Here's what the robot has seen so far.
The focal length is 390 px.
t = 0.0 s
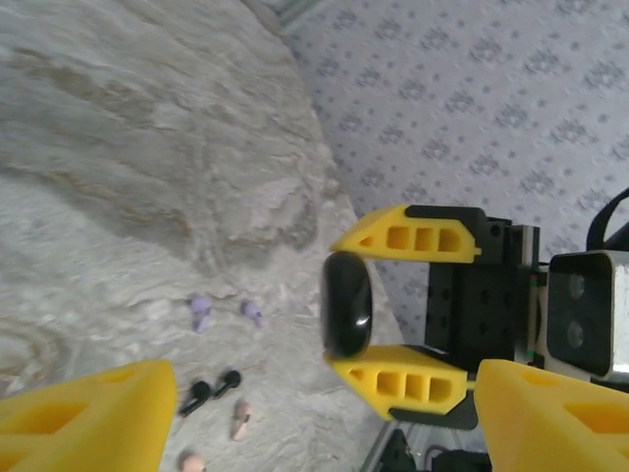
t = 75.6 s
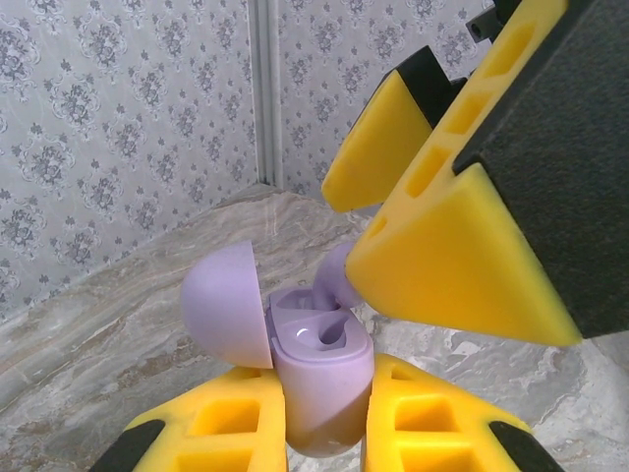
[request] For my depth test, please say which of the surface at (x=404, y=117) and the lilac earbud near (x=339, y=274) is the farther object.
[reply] The surface at (x=404, y=117)
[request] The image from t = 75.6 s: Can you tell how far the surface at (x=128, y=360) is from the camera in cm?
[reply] 44 cm
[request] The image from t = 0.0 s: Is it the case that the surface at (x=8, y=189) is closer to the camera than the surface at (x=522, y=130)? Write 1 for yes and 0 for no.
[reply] 1
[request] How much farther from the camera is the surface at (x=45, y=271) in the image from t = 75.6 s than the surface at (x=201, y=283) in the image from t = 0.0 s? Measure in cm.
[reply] 16 cm
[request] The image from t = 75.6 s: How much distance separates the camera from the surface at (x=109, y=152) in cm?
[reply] 56 cm
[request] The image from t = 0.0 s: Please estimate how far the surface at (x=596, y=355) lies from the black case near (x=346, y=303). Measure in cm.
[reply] 9 cm
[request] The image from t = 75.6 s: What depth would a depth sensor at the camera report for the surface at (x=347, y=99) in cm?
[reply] 72 cm
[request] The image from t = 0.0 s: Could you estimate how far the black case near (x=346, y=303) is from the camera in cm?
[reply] 16 cm
